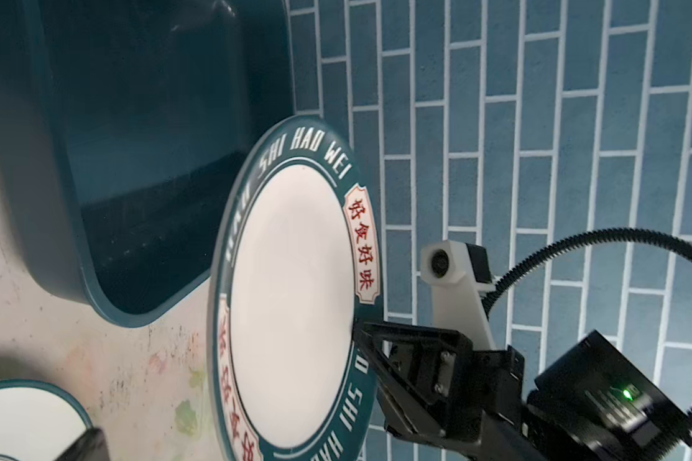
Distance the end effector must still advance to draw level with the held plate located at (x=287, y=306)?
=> 0.108 m
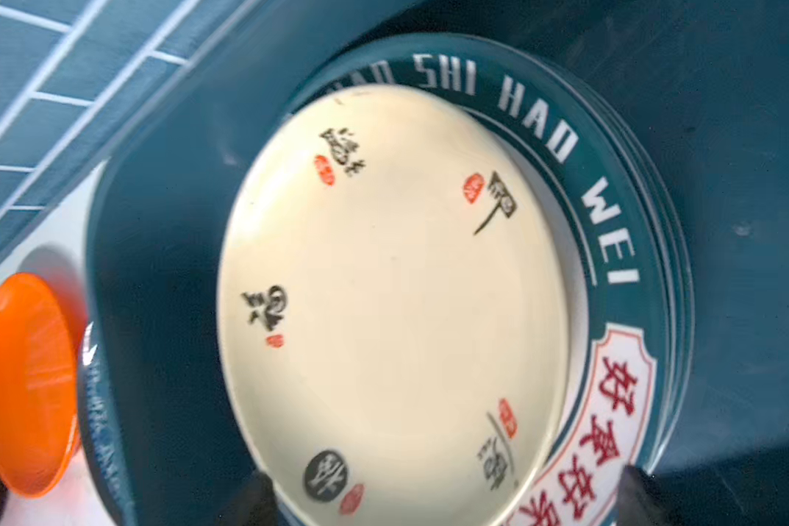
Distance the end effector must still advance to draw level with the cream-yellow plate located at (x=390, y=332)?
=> 0.083 m
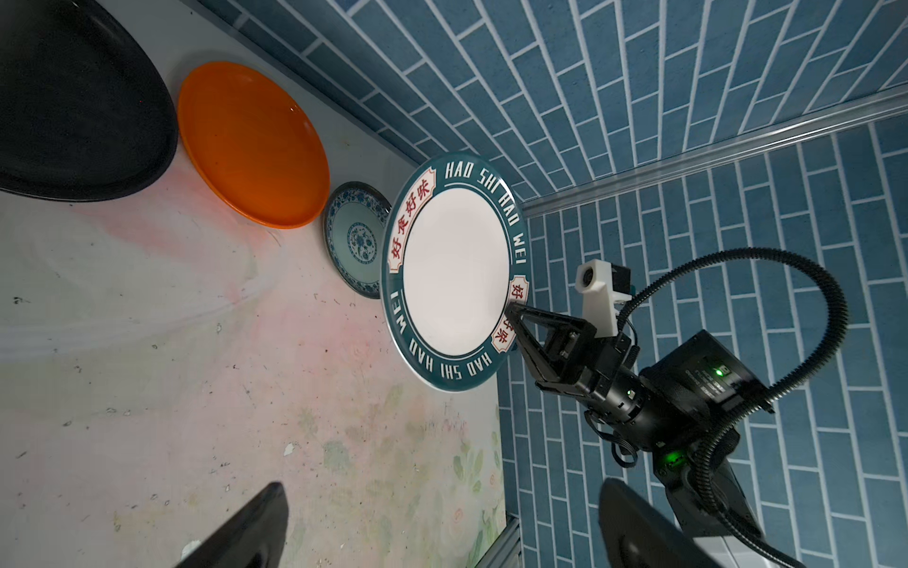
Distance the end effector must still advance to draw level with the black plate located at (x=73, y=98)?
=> 0.205 m
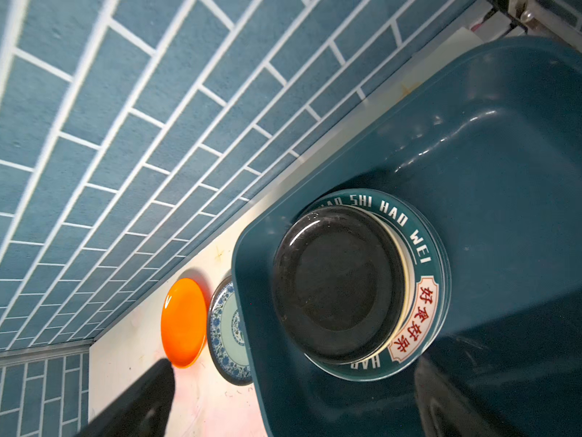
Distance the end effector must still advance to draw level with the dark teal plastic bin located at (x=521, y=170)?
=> 0.156 m
